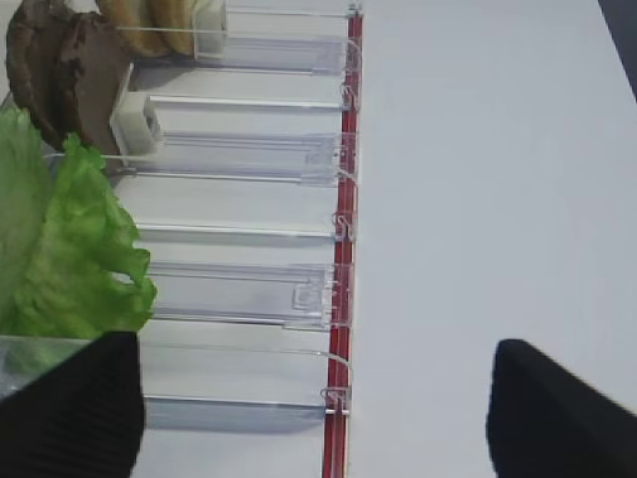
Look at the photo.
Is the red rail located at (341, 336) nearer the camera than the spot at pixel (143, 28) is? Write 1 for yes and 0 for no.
1
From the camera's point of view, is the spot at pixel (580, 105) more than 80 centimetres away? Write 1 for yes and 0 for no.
0
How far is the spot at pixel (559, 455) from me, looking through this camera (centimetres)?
9.2 centimetres
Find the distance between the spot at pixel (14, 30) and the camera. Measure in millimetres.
312 millimetres
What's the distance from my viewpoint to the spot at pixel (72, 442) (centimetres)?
9.0 centimetres
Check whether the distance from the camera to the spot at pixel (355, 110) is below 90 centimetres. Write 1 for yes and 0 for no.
1
